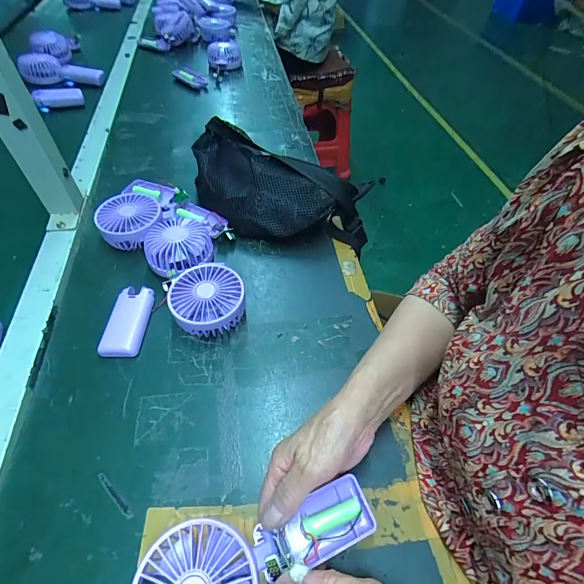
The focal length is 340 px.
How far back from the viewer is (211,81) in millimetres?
871

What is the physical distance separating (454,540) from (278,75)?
106.8cm

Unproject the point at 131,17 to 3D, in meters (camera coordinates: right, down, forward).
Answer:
(-0.559, -0.956, 1.179)

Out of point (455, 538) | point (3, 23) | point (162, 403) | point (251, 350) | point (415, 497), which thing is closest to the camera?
point (455, 538)

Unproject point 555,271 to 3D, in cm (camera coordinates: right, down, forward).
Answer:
(16.6, -1.3, 21.2)

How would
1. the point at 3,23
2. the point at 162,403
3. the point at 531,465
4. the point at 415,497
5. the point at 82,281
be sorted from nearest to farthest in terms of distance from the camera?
the point at 531,465
the point at 415,497
the point at 162,403
the point at 82,281
the point at 3,23

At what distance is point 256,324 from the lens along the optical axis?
0.416 metres

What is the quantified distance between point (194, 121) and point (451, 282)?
0.611m

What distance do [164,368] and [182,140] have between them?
0.490 m

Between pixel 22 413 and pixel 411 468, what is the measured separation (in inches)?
15.25

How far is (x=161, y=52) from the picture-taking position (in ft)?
3.081

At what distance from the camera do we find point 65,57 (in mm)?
969

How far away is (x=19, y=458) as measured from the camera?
1.040 feet

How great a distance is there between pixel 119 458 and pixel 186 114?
667mm

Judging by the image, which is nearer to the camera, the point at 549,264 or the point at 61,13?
the point at 549,264

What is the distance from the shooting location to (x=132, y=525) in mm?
289

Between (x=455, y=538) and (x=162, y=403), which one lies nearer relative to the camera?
(x=455, y=538)

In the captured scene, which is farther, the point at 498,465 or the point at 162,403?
the point at 162,403

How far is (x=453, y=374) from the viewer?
26.8 cm

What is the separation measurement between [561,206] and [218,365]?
0.335 metres

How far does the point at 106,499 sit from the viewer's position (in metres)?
0.301

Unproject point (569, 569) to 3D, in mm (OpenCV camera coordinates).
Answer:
(149, 148, 181)

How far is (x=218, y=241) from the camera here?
19.72 inches
